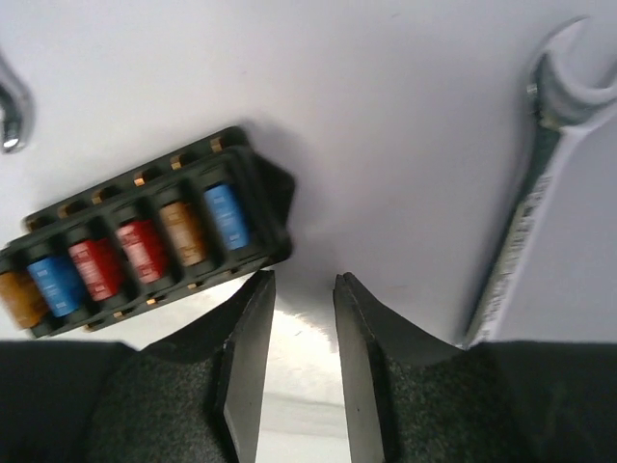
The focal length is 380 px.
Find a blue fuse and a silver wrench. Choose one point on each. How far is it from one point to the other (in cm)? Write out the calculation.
Blue fuse: pixel (222, 200), depth ≈ 11.5 cm
Silver wrench: pixel (569, 110), depth ≈ 13.1 cm
Difference across the image ≈ 12.2 cm
Depth difference = 13.1 - 11.5 = 1.6 cm
Distance = sqrt(difference across the image^2 + depth difference^2) = sqrt(12.2^2 + 1.6^2) = 12.3 cm
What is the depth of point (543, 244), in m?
0.146
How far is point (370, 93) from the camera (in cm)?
13.5
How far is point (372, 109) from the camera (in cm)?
13.7
